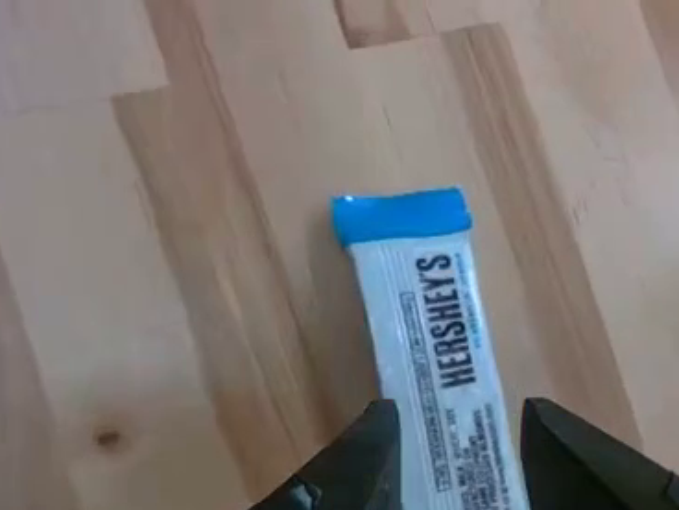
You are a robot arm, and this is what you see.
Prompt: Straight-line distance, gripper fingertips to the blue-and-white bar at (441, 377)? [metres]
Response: Approximately 0.028 m

